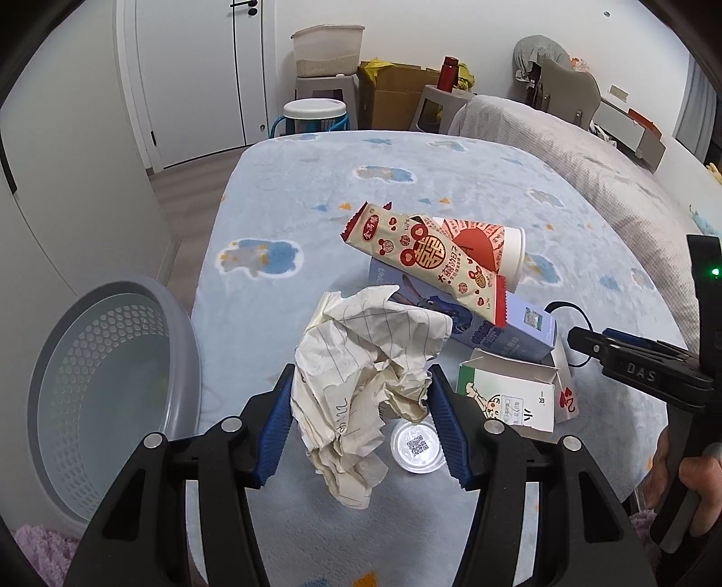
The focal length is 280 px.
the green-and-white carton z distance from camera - 0.157 metres
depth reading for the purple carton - 0.174 metres
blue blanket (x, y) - (x=289, y=190)
